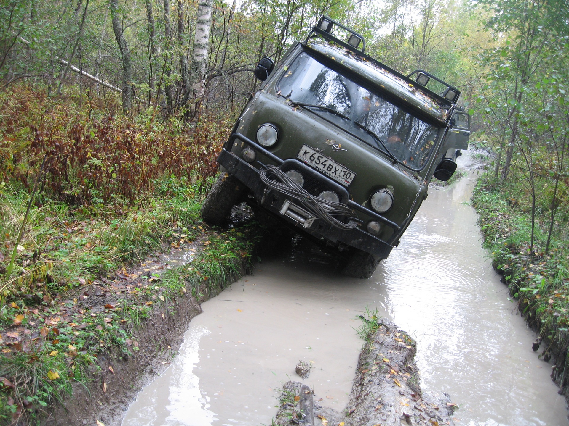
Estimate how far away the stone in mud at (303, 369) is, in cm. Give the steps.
Opposite edges: (302, 360), (303, 379)
Physical size: about 12.7 cm
Apparent size = sqrt((303 - 302)^2 + (379 - 360)^2) = 19 px
Focal length: about 430 px
Depth = focal length * physical size / apparent size = 430 * 12.7 / 19 = 287.4 cm
